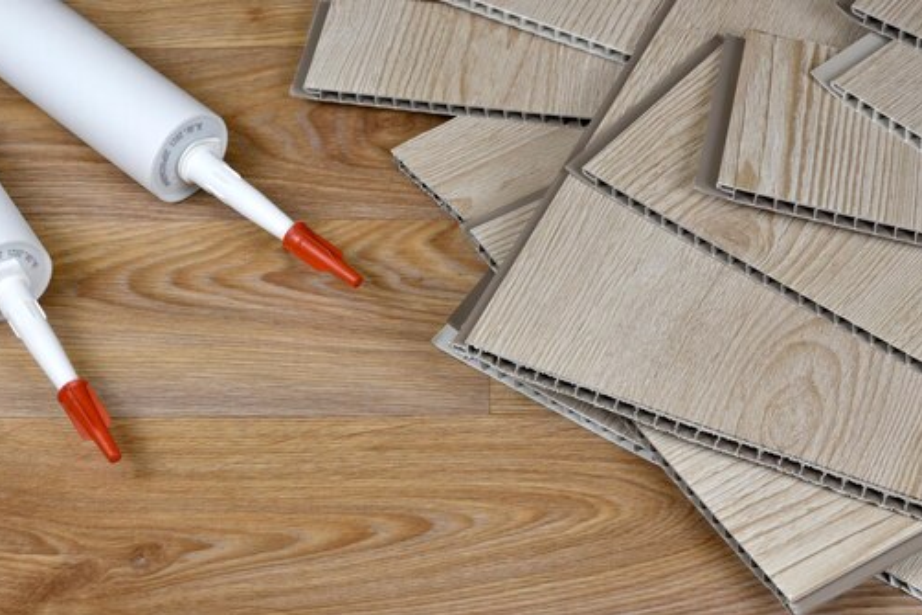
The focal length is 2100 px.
i need the depth for the orange nozzle located at (89, 417)
A. 144.4 centimeters
B. 59.1 centimeters
C. 92.4 centimeters
D. 225.8 centimeters
C
